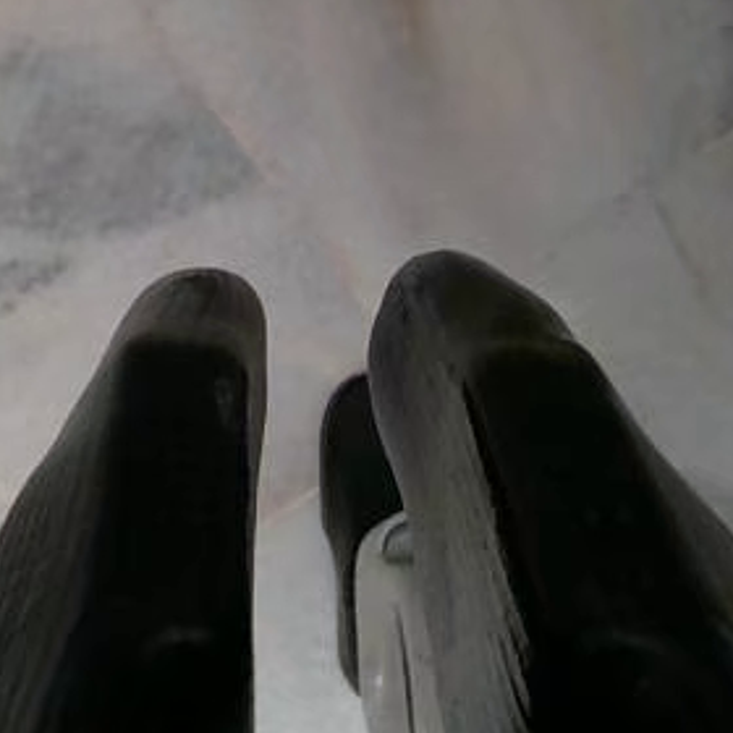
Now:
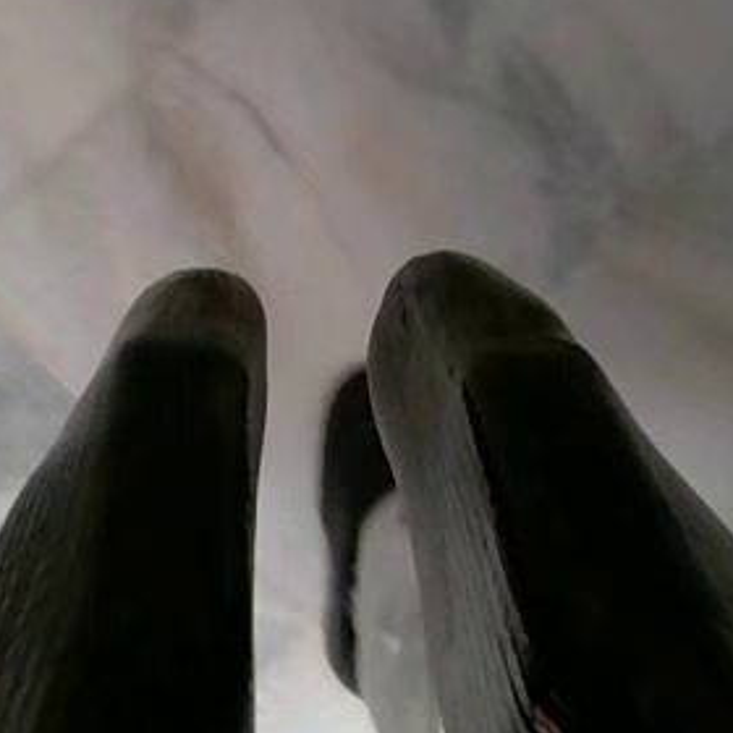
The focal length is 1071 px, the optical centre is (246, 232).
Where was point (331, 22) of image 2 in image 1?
out of view
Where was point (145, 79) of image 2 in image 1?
out of view
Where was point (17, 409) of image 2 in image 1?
[183, 152]
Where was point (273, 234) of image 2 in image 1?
[459, 31]
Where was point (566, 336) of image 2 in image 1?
on the gripper
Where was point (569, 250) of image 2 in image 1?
out of view
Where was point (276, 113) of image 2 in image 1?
out of view
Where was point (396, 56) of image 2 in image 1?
out of view
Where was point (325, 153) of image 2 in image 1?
out of view
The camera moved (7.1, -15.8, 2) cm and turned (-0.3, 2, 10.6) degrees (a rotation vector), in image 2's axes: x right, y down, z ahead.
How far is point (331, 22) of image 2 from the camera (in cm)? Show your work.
Match in image 1: out of view, so can't triangulate
Depth by eye ≈ 69.4 cm
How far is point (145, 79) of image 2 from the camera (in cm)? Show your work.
Match in image 1: out of view, so can't triangulate
Depth by eye ≈ 69.2 cm
